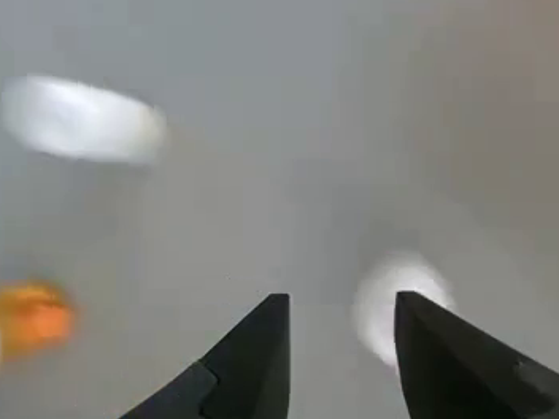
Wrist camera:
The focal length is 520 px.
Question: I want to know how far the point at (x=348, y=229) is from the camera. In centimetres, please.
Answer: The camera is 25.8 centimetres from the point at (x=348, y=229).

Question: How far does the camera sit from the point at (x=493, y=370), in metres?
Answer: That's 0.071 metres.

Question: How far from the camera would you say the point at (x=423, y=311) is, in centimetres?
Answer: The camera is 9.7 centimetres from the point at (x=423, y=311).

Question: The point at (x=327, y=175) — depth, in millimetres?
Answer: Approximately 258 millimetres.

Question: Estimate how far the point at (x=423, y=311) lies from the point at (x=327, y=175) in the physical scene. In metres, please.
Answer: About 0.165 metres, straight-line.

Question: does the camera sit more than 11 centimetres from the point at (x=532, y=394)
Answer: no

